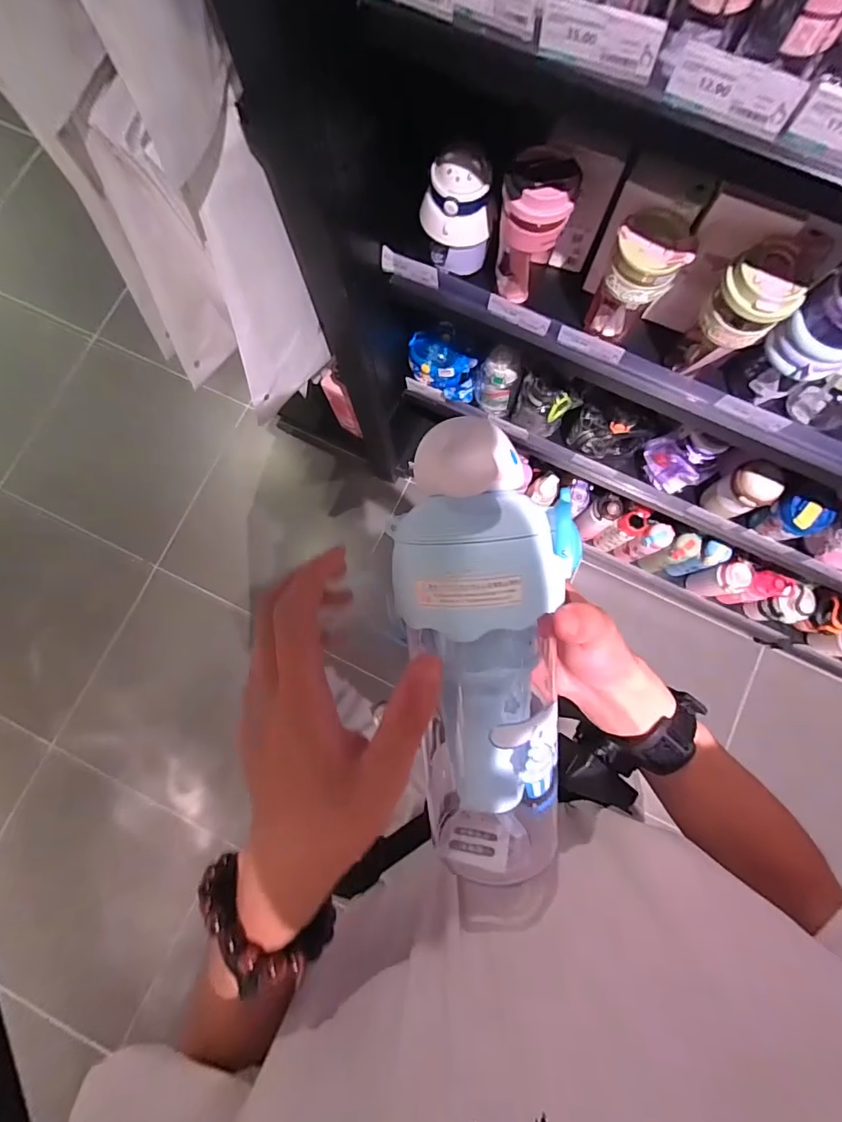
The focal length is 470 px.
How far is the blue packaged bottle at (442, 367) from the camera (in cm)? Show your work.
Opposite edges: (408, 343), (475, 383)
Real span ≈ 16.6 cm
Span in pixels = √((475 − 408)² + (383 − 343)²) = 78 px
Depth = focal length × real span / span in pixels = 470 × 16.6 / 78 = 100.0 cm
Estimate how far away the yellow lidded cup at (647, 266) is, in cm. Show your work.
Opposite edges: (680, 214), (586, 331)
Real span ≈ 20.0 cm
Span in pixels = √((680 − 586)² + (331 − 214)²) = 150 px
Depth = focal length × real span / span in pixels = 470 × 20.0 / 150 = 62.7 cm
